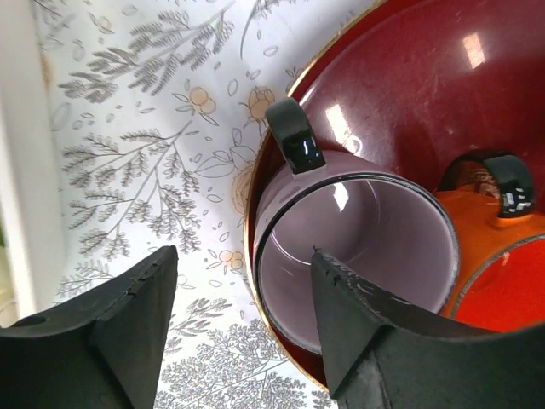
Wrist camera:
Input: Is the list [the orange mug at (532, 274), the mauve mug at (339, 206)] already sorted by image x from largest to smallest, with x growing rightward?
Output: Yes.
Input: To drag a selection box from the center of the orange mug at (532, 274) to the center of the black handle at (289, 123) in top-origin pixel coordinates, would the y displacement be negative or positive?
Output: Negative.
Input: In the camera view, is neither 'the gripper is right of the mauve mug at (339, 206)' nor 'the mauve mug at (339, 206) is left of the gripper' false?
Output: No.
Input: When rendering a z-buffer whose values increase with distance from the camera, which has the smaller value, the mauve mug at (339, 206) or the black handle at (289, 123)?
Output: The black handle.
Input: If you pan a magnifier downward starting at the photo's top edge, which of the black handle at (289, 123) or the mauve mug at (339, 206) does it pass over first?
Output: The black handle.
